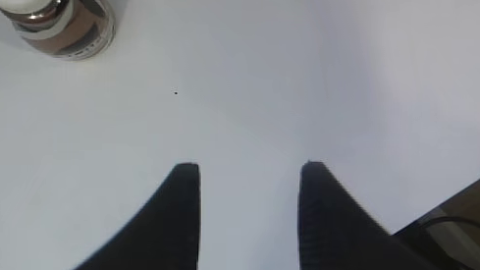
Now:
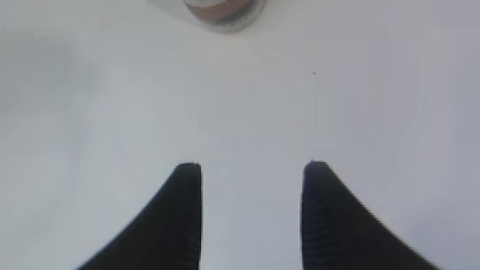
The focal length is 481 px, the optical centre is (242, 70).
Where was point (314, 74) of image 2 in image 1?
[176, 92]
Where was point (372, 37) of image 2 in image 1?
[228, 50]
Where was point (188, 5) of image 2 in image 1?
[24, 37]
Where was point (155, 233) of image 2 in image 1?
on the gripper
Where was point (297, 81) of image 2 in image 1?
[159, 101]
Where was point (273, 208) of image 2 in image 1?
hidden
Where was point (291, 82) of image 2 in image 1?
[152, 103]
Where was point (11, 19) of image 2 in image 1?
out of view
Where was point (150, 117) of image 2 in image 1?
[0, 160]
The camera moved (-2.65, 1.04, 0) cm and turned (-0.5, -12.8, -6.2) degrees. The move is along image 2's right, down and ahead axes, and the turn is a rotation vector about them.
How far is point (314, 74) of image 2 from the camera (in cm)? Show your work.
Same point in image 1: (176, 92)
Lens distortion: small
Without the rotation = (176, 92) rotated by (0.5, 12.8, 6.2) degrees = (282, 86)
Shift in x = 282 - 314 = -32 px
Pixels from centre = 282 - 242 = 40 px
Depth = (focal length * move right - pixels from centre * move ahead) / shift = (481 * (-2.65) - 40 * 0) / (-32) = (-1274.65 - 0) / (-32) = -1274.65 / (-32) = 39.8 cm
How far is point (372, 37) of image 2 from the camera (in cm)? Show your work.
Same point in image 1: (228, 50)
Lens distortion: small
Without the rotation = (228, 50) rotated by (0.5, 12.8, 6.2) degrees = (339, 50)
Shift in x = 339 - 372 = -33 px
Pixels from centre = 339 - 242 = 97 px
Depth = (focal length * move right - pixels from centre * move ahead) / shift = (481 * (-2.65) - 97 * 0) / (-33) = (-1274.65 - 0) / (-33) = -1274.65 / (-33) = 38.6 cm
